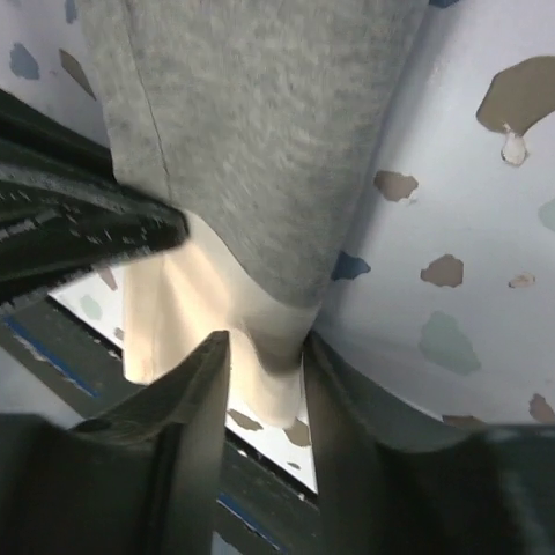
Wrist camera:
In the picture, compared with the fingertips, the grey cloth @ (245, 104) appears higher.
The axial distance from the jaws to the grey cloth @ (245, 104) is 2.1 cm.
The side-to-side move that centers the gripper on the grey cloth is 0.4 cm left.
